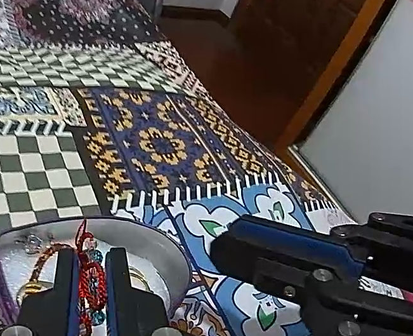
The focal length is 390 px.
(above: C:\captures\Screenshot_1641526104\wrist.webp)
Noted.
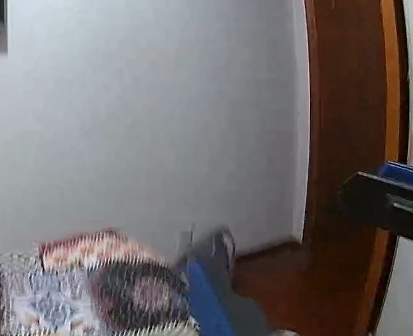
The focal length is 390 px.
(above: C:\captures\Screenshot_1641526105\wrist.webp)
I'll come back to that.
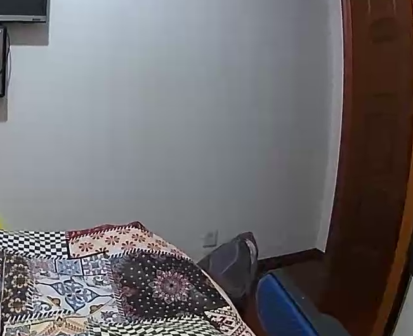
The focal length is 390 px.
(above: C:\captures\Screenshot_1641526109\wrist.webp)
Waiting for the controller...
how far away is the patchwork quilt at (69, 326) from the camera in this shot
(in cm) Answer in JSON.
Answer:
{"result_cm": 67.0}
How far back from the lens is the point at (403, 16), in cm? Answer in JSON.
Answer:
{"result_cm": 179.1}
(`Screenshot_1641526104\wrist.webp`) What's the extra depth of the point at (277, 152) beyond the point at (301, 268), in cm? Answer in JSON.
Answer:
{"result_cm": 127.7}
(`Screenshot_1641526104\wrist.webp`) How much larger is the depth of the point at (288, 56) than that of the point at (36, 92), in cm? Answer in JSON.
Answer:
{"result_cm": 164.7}
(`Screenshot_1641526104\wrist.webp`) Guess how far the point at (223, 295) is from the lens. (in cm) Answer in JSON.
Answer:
{"result_cm": 23.8}
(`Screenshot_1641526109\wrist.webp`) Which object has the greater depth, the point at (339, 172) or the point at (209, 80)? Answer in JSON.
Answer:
{"result": "point at (339, 172)"}
